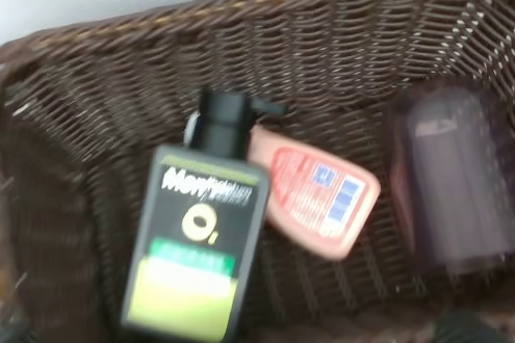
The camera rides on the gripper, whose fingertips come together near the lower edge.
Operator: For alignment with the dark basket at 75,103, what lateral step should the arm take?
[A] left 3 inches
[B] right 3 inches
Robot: [A]
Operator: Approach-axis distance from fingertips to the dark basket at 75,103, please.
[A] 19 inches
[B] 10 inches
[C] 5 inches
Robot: [B]
